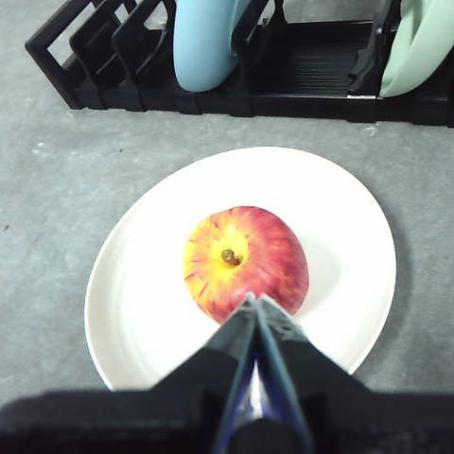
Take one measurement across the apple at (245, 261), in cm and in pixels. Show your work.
True span ≈ 6.6 cm
Edge pixels: (183, 269), (304, 255)
Apparent span = √((304 - 183)² + (269 - 255)²) = 122 px
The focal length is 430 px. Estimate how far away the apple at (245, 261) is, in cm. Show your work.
Distance from the camera = focal length × true span / apparent span = 430 × 6.6 / 122 = 23.3 cm
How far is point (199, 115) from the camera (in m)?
0.409
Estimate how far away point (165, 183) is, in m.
0.329
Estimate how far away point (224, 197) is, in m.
0.330
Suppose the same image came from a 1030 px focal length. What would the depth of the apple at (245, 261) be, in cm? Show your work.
Distance from the camera = focal length × true span / apparent span = 1030 × 6.6 / 122 = 55.7 cm
